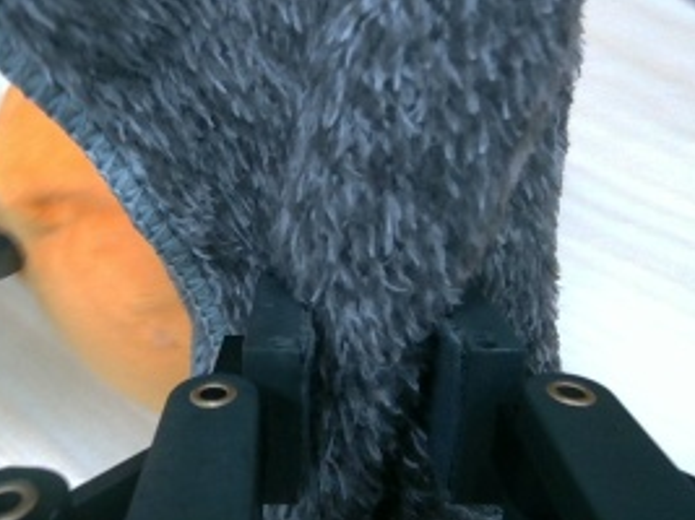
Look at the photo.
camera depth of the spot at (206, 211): 0.09 meters.
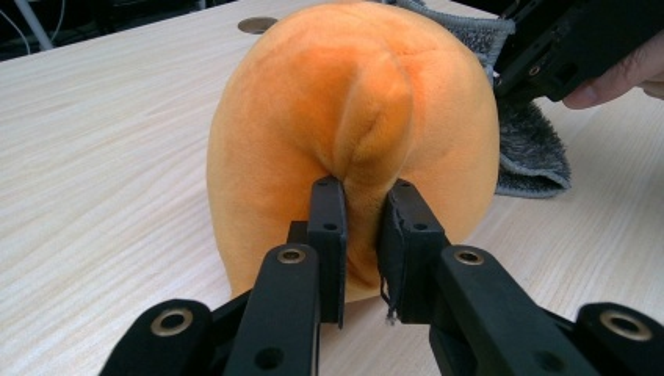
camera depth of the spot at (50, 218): 0.19 meters.
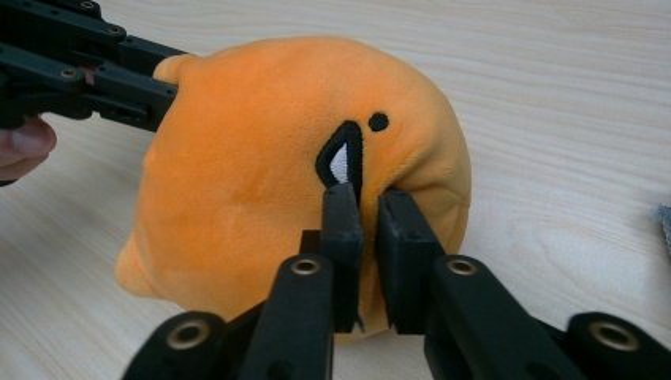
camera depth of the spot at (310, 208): 0.10 meters.
